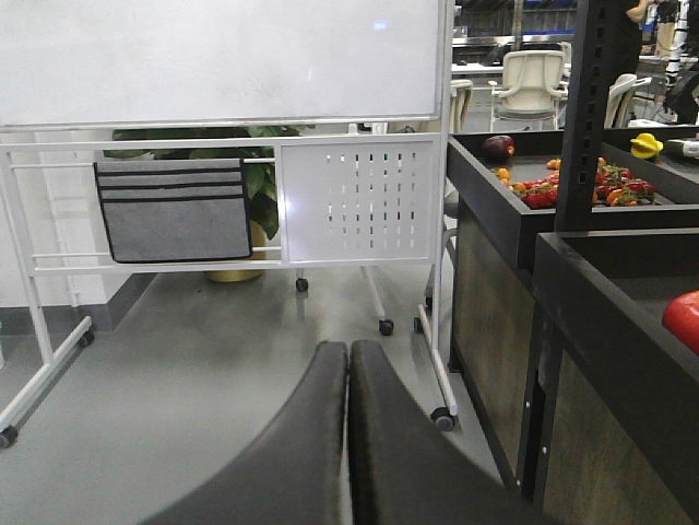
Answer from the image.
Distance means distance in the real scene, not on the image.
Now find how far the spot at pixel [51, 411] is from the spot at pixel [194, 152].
~0.87 metres
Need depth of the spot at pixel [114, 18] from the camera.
~1.34 metres
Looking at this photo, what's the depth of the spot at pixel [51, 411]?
~1.60 metres
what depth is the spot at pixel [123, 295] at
~2.14 metres
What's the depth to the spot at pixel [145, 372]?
~1.78 metres
